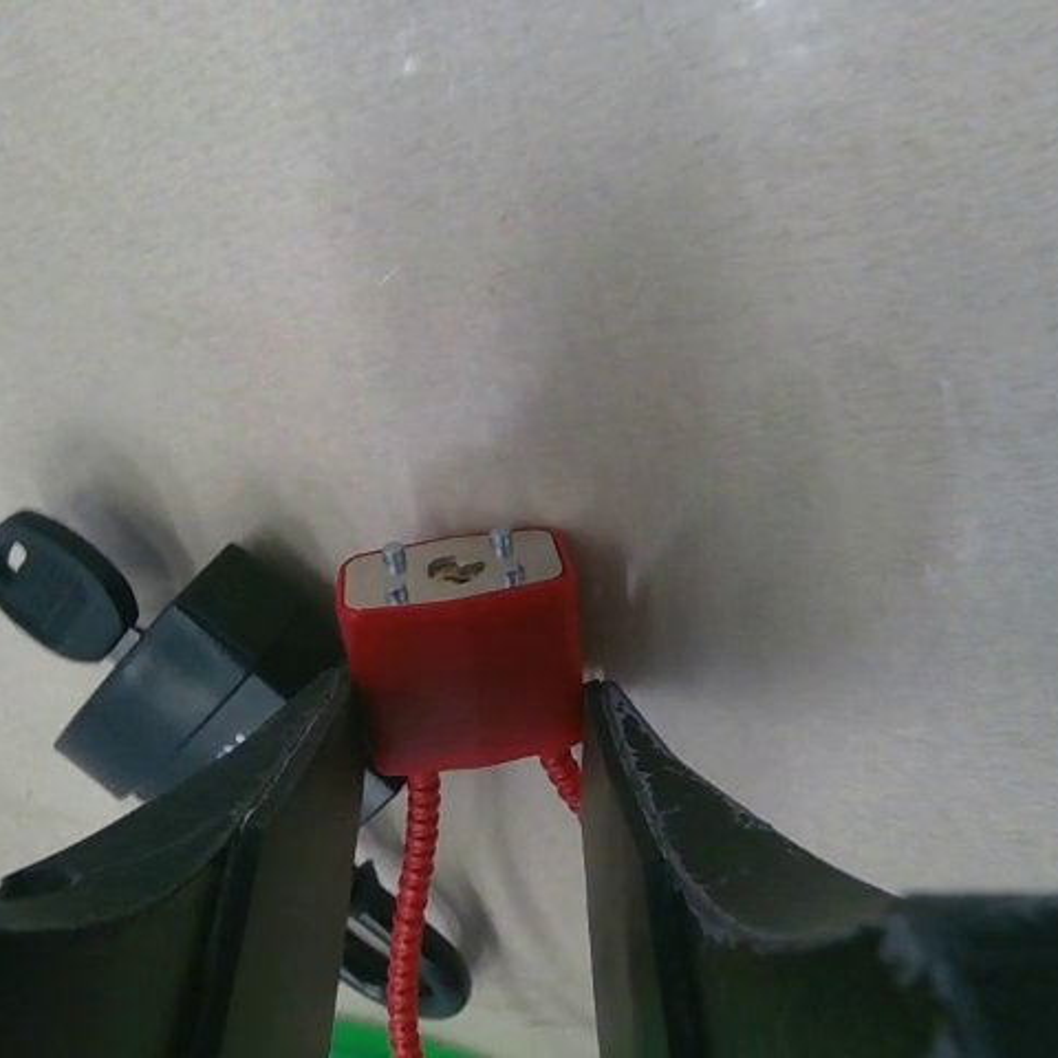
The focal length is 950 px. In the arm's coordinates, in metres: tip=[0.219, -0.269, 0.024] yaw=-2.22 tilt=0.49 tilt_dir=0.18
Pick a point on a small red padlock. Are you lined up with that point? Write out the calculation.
Small red padlock: pixel (463, 640)
Where the gripper would land: (472, 692)
Gap right in the picture ≈ 0.002 m
Gap up in the picture ≈ 0.015 m
Picture right, in the arm's axes = (cos(yaw), sin(yaw)) = (cos(-2.22), sin(-2.22)) = (-0.605, -0.797)
Picture up, in the arm's axes = (-sin(yaw), cos(yaw)) = (0.797, -0.605)
Move = gap right * picture right + gap up * picture up = 0.002 * (-0.605, -0.797) + 0.015 * (0.797, -0.605) = (0.011, -0.011) m
New position = tip + move = (0.219, -0.269) + (0.011, -0.011) = (0.230, -0.280) m
Length of the move = sqrt(0.011^2 + (-0.011)^2) = 0.016 m
Lined up (within 0.02 m)? 0.016 < 0.02, so yes
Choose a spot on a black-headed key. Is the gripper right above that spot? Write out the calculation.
Black-headed key: pixel (51, 583)
Where the gripper would land: (472, 692)
Gap right in the picture ≈ -0.079 m
Gap up in the picture ≈ 0.004 m
Picture right, in the arm's axes = (cos(yaw), sin(yaw)) = (cos(-2.22), sin(-2.22)) = (-0.605, -0.797)
Picture up, in the arm's axes = (-sin(yaw), cos(yaw)) = (0.797, -0.605)
Move = gap right * picture right + gap up * picture up = -0.079 * (-0.605, -0.797) + 0.004 * (0.797, -0.605) = (0.051, 0.061) m
New position = tip + move = (0.219, -0.269) + (0.051, 0.061) = (0.270, -0.208) m
Length of the move = sqrt(0.051^2 + 0.061^2) = 0.080 m
Lined up (within 0.02 m)? 0.080 >= 0.02, so no
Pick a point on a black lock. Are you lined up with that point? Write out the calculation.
Black lock: pixel (170, 682)
Where the gripper would land: (472, 692)
Gap right in the picture ≈ -0.049 m
Gap up in the picture ≈ -0.003 m
Picture right, in the arm's axes = (cos(yaw), sin(yaw)) = (cos(-2.22), sin(-2.22)) = (-0.605, -0.797)
Picture up, in the arm's axes = (-sin(yaw), cos(yaw)) = (0.797, -0.605)
Move = gap right * picture right + gap up * picture up = -0.049 * (-0.605, -0.797) + (-0.003) * (0.797, -0.605) = (0.027, 0.041) m
New position = tip + move = (0.219, -0.269) + (0.027, 0.041) = (0.246, -0.228) m
Length of the move = sqrt(0.027^2 + 0.041^2) = 0.049 m
Lined up (within 0.02 m)? 0.049 >= 0.02, so no
